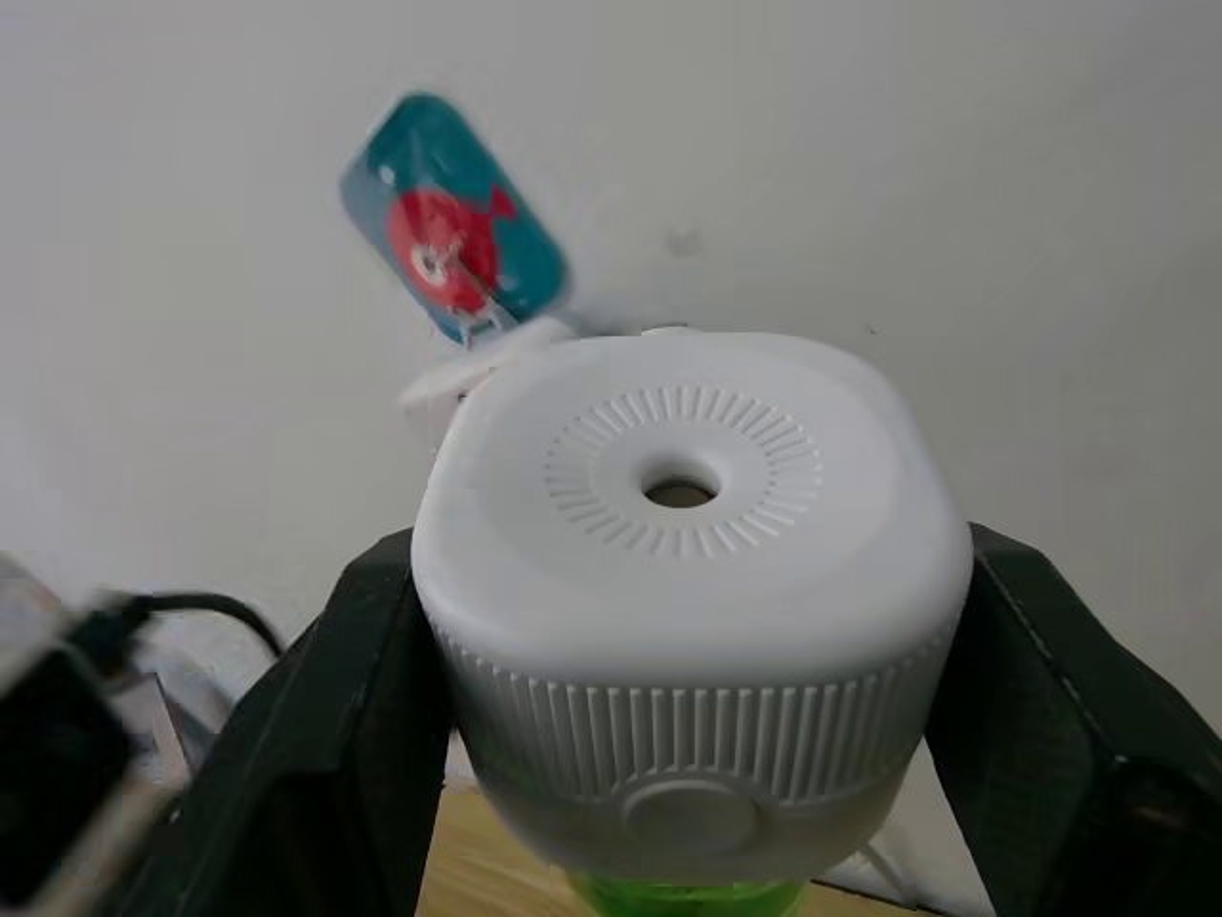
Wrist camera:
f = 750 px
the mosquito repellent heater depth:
72 millimetres
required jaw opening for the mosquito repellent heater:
49 millimetres
